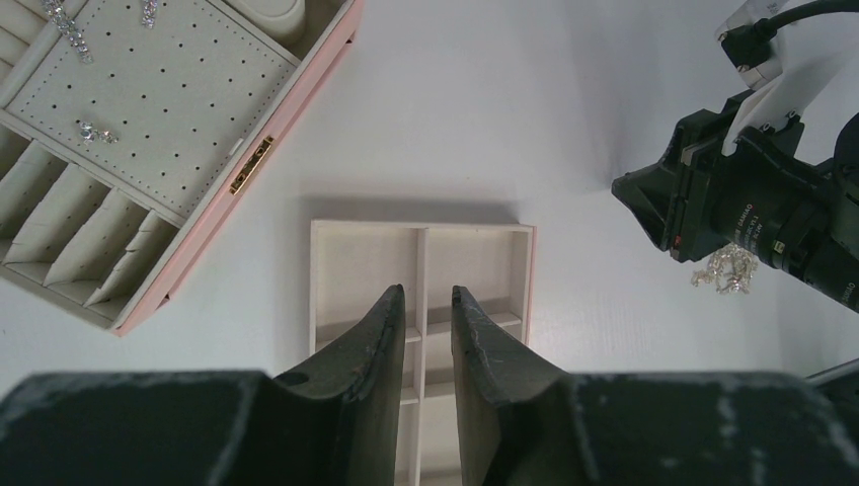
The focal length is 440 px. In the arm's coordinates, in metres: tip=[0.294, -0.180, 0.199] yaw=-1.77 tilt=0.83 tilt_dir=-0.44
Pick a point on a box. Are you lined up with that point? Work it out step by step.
Box: pixel (198, 90)
Going straight down, the gripper lands at: (367, 249)
Offset right in the image ≈ -0.095 m
Offset up in the image ≈ 0.094 m
Image right, in the arm's axes = (cos(yaw), sin(yaw)) = (cos(-1.77), sin(-1.77)) = (-0.198, -0.980)
Image up, in the arm's axes = (-sin(yaw), cos(yaw)) = (0.980, -0.198)
Move = offset right · image right + offset up · image up = -0.095 · (-0.198, -0.980) + 0.094 · (0.980, -0.198) = (0.111, 0.074) m
Target = tip + move = (0.294, -0.180) + (0.111, 0.074) = (0.405, -0.106) m
Length of the move = √(0.111² + 0.074²) = 0.133 m
Lined up (within 0.02 m)? 0.133 ≥ 0.02, so no
